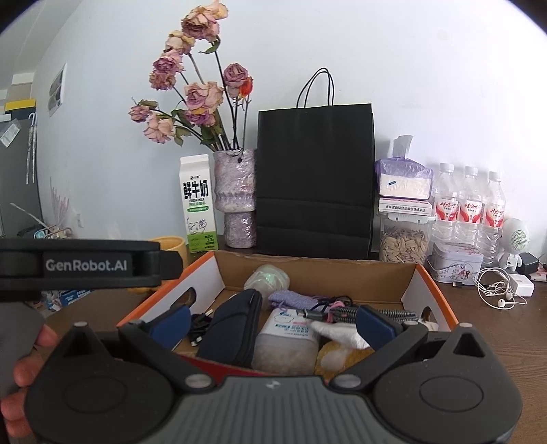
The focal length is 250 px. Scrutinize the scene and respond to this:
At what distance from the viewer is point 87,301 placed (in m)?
0.371

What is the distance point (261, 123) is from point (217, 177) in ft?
0.531

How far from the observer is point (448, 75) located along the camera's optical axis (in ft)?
1.225

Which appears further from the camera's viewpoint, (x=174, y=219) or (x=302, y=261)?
(x=174, y=219)

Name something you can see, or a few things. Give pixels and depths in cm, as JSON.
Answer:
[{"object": "seed jar", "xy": [403, 243], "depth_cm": 44.0}, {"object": "white packet", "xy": [287, 335], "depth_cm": 24.4}, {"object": "navy pouch", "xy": [232, 328], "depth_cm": 23.3}, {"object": "box", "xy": [325, 273], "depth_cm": 36.9}]

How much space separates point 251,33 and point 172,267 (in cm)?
71.6

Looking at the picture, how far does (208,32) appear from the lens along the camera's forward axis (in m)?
0.310

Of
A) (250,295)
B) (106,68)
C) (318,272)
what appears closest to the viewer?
(250,295)

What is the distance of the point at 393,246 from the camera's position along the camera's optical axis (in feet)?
1.481

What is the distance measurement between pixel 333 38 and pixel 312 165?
1.164 ft

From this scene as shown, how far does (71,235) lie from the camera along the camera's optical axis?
1.339 meters

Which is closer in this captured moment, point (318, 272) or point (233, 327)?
point (233, 327)

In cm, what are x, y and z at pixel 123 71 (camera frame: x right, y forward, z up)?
(-65.4, 76.4, 76.3)

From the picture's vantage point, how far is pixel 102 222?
1112mm

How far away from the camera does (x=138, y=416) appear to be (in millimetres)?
39

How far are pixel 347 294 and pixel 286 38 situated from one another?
0.632m

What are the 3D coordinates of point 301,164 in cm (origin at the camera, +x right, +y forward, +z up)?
(5.6, 49.8, 16.8)

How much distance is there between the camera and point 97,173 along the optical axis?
102.5 cm
